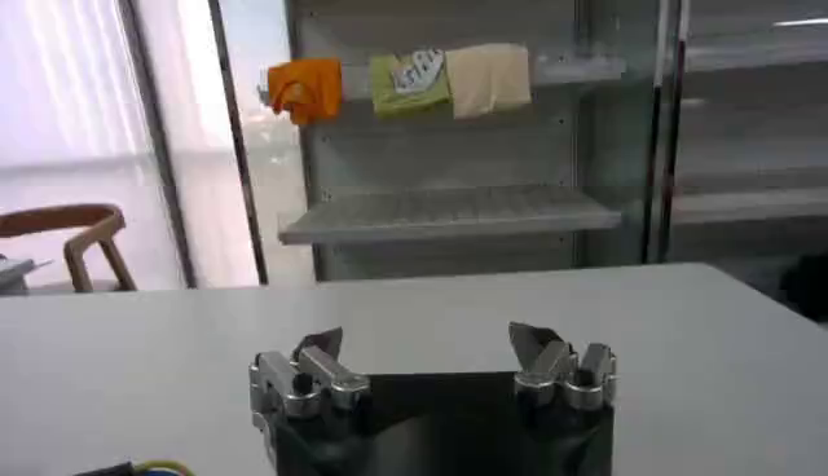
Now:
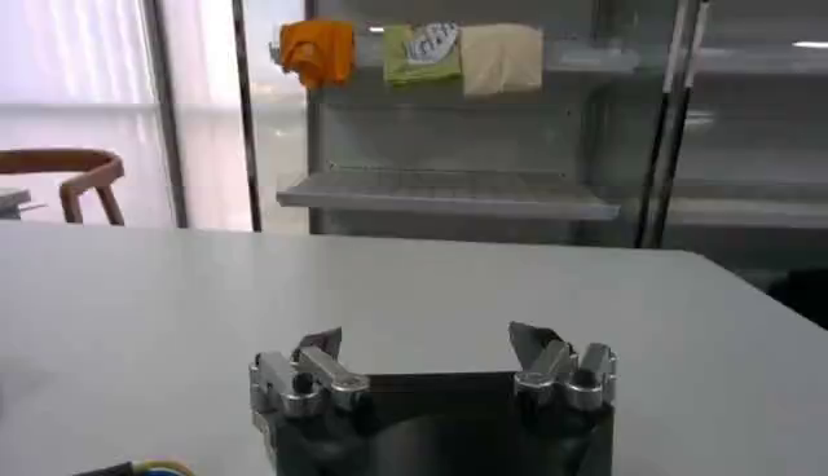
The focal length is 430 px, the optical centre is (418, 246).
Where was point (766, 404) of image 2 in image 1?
[805, 438]
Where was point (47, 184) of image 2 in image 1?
[51, 244]
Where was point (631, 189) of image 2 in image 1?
[633, 192]
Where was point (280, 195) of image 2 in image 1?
[281, 235]
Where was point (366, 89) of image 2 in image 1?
[357, 119]
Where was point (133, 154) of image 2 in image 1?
[133, 204]
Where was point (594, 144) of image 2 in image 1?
[589, 150]
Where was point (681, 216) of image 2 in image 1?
[685, 215]
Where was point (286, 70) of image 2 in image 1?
[277, 111]
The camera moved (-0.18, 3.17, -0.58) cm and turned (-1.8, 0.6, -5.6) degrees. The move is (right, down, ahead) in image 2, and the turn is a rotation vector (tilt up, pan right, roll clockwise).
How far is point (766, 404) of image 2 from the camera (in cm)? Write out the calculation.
Match in image 1: (805, 438)
Lens distortion: small
With the camera's turn undone = (805, 438) rotated by (1.8, -0.6, 5.6) degrees = (772, 456)
Disparity in y = 456 - 404 = 52 px
Pixels from centre = 456 - 246 = 210 px
Depth = (focal length * move down - pixels from centre * move ahead) / disparity = (430 * 3.17 - 210 * (-0.58)) / 52 = (1363.1 - (-121.8)) / 52 = 1484.9 / 52 = 28.6 cm
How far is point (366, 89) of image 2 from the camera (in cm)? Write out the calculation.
Match in image 1: (357, 119)
Lens distortion: small
With the camera's turn undone = (357, 119) rotated by (1.8, -0.6, 5.6) degrees = (365, 98)
Disparity in y = 98 - 89 = 9 px, too small to triangulate
Estimated depth: about 140.7 cm
